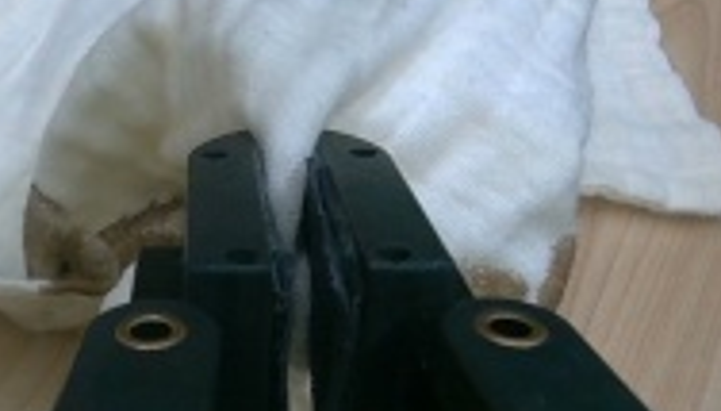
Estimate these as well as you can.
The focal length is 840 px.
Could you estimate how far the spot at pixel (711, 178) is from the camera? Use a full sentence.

From the viewpoint of this photo, the spot at pixel (711, 178) is 9.2 inches away.

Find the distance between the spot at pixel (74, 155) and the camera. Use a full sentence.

Along the camera's viewing axis, the spot at pixel (74, 155) is 5.2 inches out.

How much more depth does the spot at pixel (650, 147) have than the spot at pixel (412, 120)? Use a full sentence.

Taking the spot at pixel (412, 120) as the reference, the spot at pixel (650, 147) is farther away by 4.0 inches.

